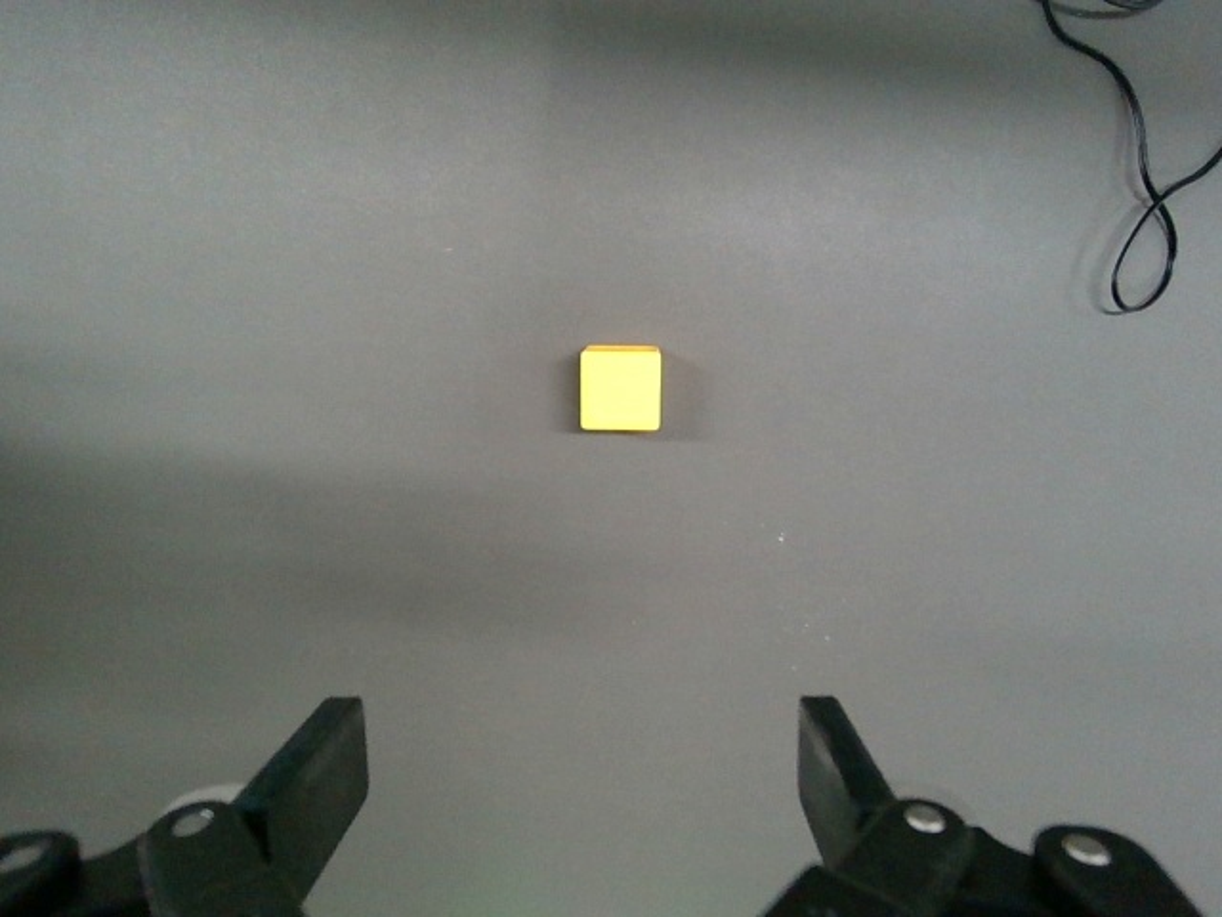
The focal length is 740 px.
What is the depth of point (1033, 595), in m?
0.549
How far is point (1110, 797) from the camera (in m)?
0.585
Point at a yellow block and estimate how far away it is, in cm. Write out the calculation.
Location: (621, 373)
Edges: (621, 346), (621, 430)
Size in pixels = 430 − 346 = 84 px
True size ≈ 5.3 cm
Distance from the camera = focal length × true size / size in pixels = 740 × 5.3 / 84 = 46.7 cm
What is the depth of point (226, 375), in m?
0.523
